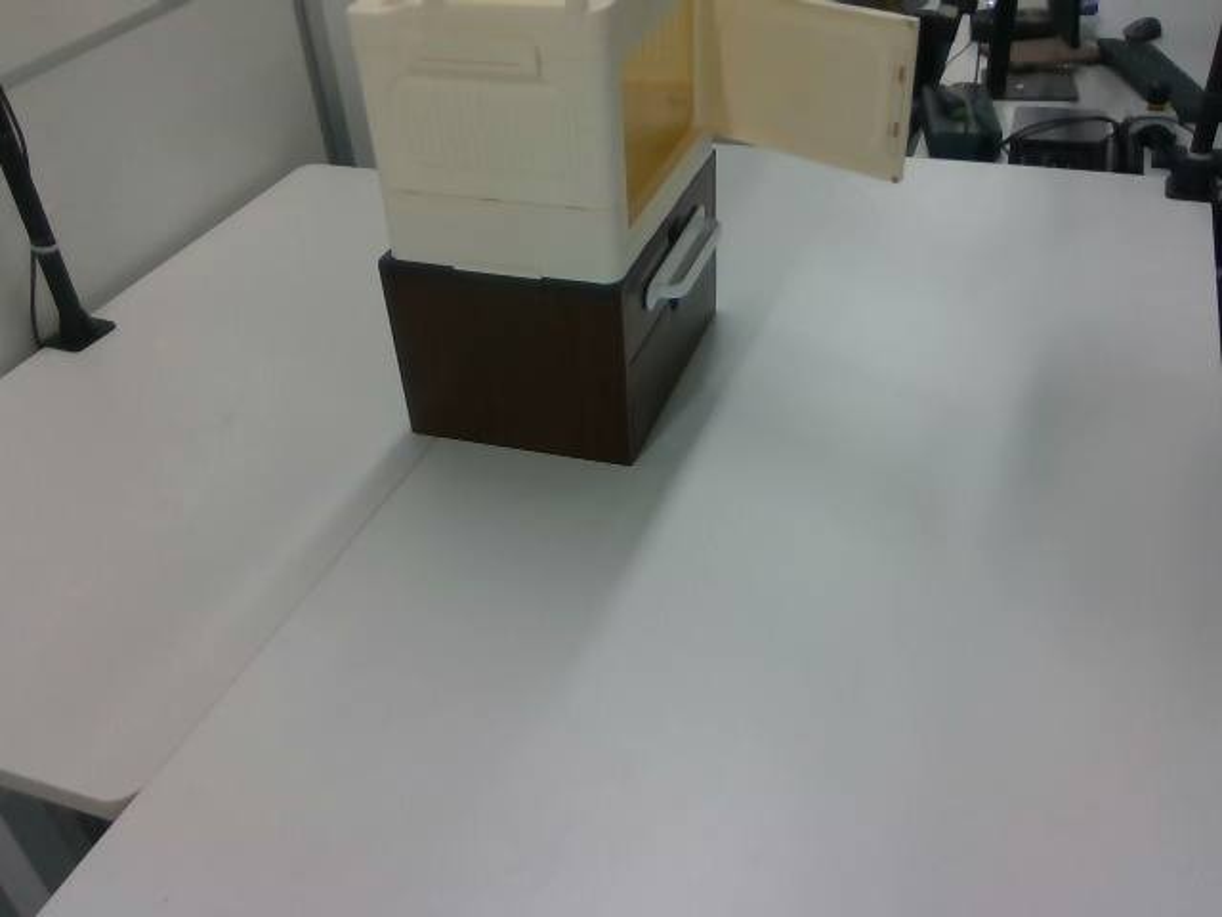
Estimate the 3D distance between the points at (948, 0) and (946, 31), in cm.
2.9
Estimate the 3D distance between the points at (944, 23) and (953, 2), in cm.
2.1
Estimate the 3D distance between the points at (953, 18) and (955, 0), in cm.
2.5
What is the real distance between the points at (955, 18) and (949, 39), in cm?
2.3
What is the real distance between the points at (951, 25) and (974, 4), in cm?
10.0
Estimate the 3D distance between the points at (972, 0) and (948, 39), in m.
0.093
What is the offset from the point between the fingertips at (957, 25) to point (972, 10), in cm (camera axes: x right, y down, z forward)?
2.3, -2.5, 2.7
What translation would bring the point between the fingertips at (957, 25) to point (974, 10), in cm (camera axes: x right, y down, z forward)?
2.5, -2.5, 2.6
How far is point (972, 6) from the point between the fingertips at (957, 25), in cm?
4.4
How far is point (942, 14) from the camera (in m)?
1.089
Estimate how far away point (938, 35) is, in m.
1.096
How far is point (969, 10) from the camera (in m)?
1.165
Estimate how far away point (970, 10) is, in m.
1.164
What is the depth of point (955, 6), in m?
1.073
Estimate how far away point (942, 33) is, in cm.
109.2
